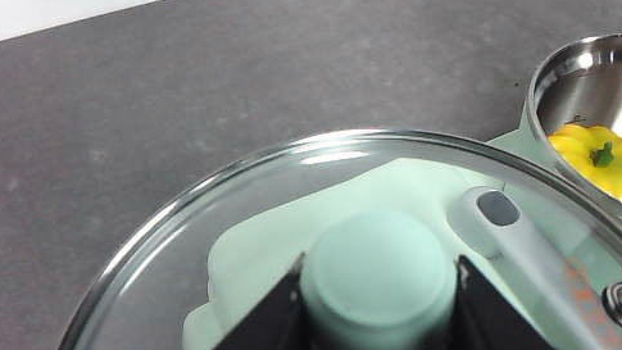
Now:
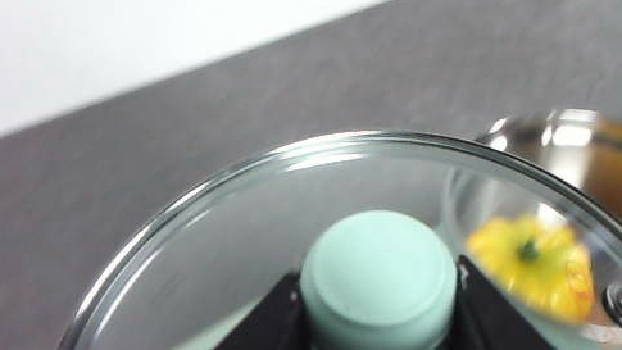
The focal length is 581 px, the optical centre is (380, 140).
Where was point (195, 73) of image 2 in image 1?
out of view
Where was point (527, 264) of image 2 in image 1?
[600, 167]
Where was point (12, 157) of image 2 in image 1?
[109, 36]
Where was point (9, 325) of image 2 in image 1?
[111, 179]
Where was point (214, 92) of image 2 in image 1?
out of view
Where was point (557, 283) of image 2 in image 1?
out of view
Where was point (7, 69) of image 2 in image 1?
out of view
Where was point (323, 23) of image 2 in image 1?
out of view
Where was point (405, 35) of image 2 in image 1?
out of view
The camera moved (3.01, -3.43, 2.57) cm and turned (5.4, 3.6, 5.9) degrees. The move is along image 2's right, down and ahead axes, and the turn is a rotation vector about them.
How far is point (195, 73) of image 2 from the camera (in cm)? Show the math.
Same point in image 1: out of view, so can't triangulate
Estimated depth ≈ 65.0 cm
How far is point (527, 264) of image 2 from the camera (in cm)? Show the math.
Same point in image 1: (600, 167)
Lens distortion: small
Corrected for the turn = (600, 167) rotated by (-5.4, -3.6, -5.9) degrees = (565, 200)
Disparity in y = 200 - 264 = -64 px
Pixels from centre = 200 - 140 = 60 px
Depth = (focal length * move down - pixels from centre * move ahead) / disparity = (581 * (-3.43) - 60 * 2.57) / (-64) = (-1992.83 - 154.2) / (-64) = -2147.03 / (-64) = 33.5 cm
